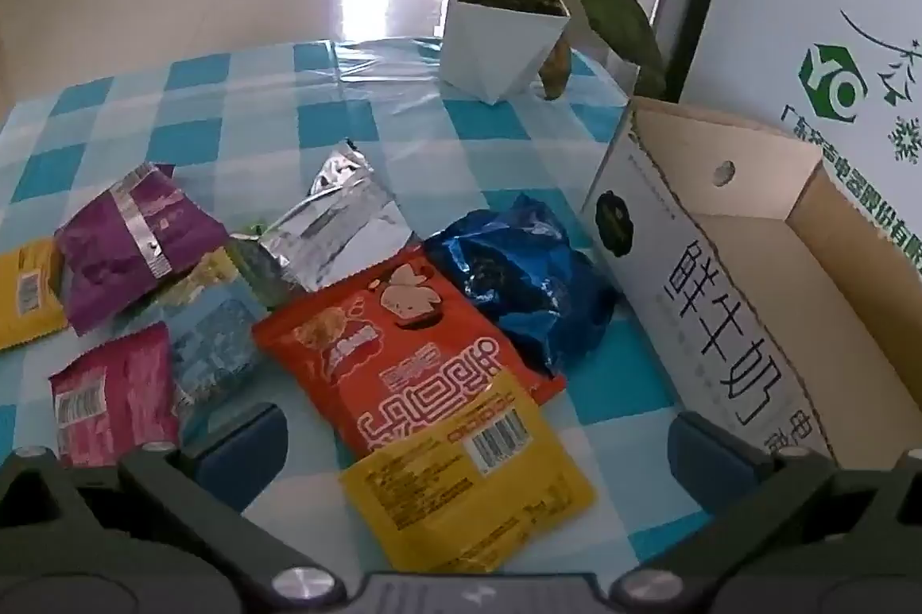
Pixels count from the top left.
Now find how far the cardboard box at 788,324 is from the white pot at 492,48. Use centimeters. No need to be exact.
28 cm
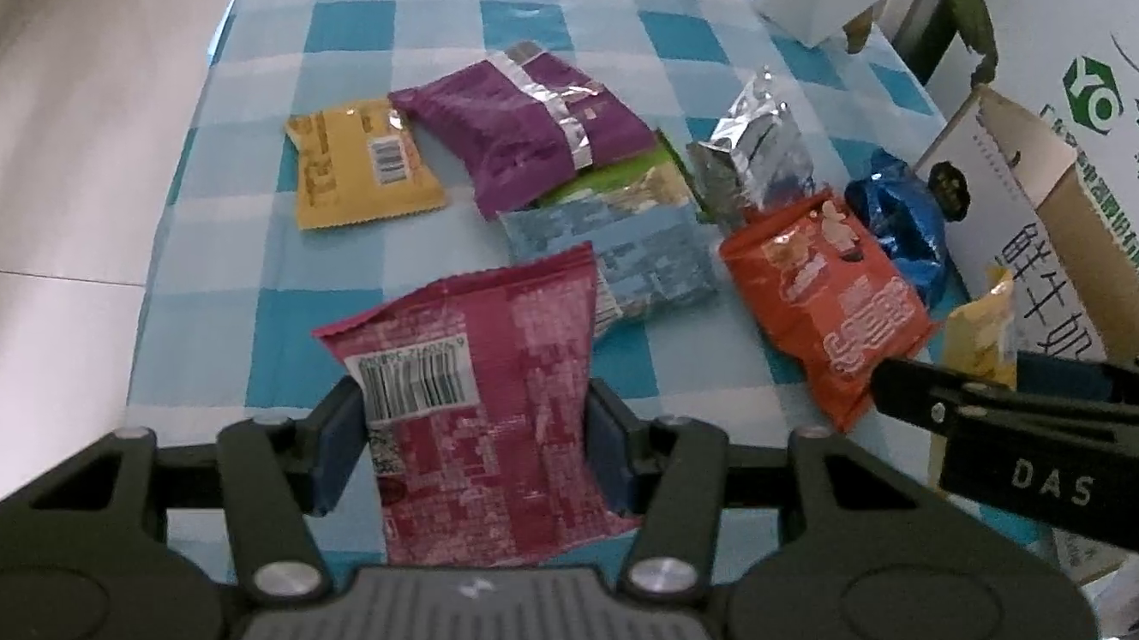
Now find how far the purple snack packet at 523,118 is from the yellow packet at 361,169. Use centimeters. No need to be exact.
8 cm
